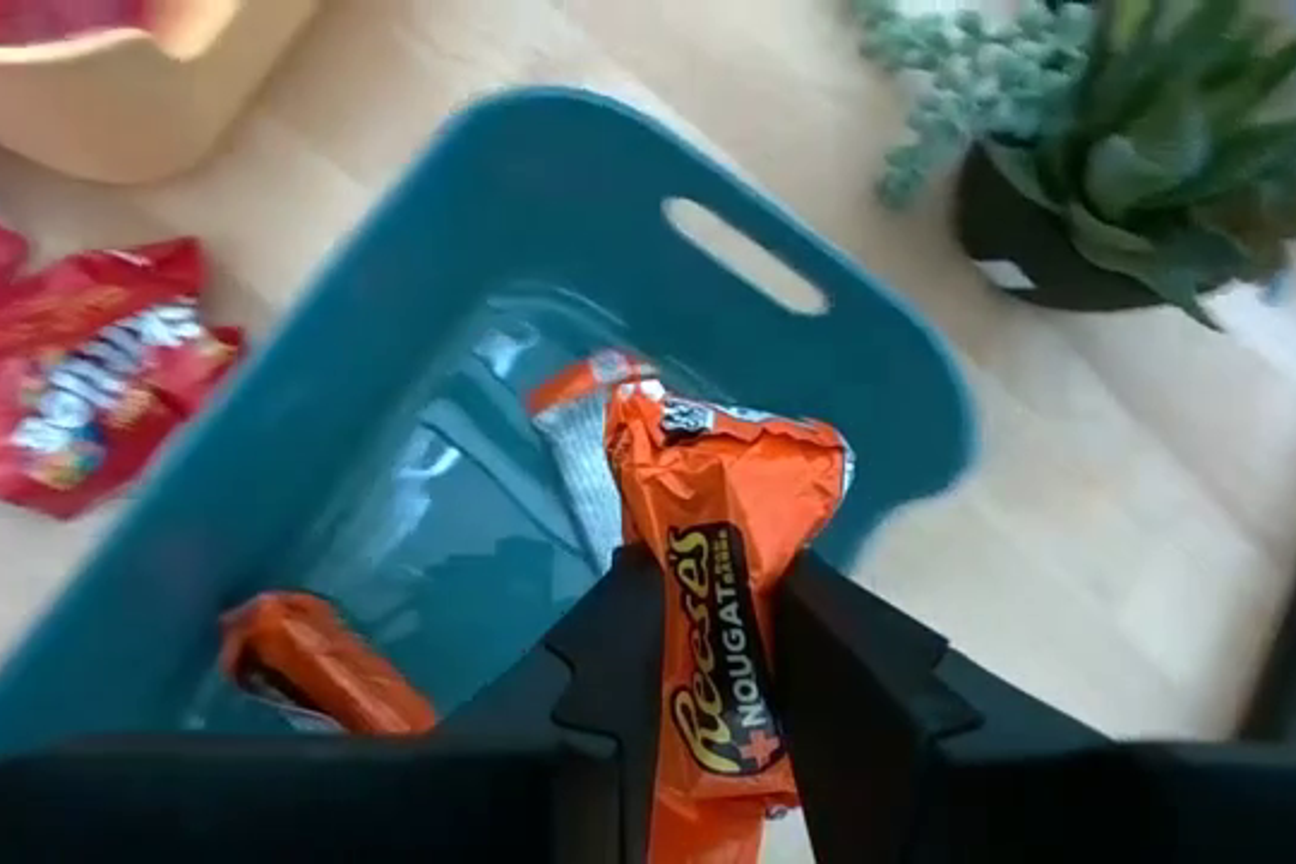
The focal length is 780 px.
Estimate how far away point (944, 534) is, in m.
0.271
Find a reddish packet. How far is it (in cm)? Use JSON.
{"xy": [46, 373], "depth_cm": 19.5}
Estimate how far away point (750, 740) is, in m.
0.096
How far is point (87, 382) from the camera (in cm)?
19.8
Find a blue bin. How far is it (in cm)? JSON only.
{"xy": [361, 488], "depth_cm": 22.1}
